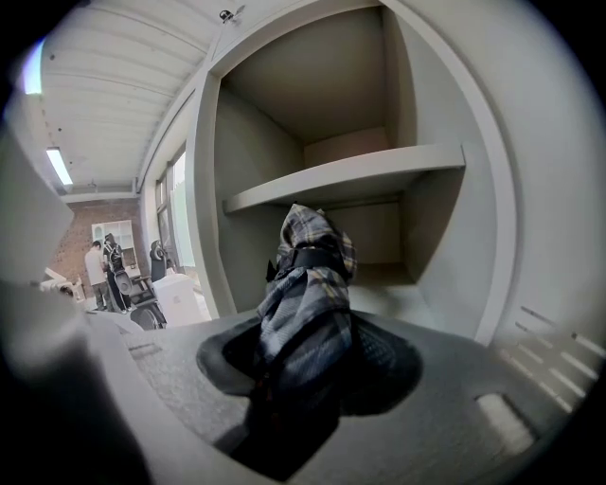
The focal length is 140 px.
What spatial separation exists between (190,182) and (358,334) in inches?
8.79

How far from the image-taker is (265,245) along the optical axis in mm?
273

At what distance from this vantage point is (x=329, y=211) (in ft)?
1.626

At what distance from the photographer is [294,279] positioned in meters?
0.095

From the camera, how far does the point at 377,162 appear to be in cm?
11.7

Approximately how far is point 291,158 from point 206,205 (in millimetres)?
332

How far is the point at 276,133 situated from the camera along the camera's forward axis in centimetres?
32.5

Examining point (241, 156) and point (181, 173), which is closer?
point (241, 156)

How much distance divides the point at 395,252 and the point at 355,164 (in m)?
0.400

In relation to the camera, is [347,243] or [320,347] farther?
[347,243]

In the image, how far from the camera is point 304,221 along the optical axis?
0.127 metres

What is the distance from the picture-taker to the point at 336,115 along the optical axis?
0.309 metres

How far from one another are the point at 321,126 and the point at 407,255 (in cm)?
44.6

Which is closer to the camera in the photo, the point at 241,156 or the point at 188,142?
the point at 188,142

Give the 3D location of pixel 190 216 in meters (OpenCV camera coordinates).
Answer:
(-0.139, -0.029, 0.146)

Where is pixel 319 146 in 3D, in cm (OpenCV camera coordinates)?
(5.3, -34.0, 46.3)

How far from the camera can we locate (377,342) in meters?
0.062
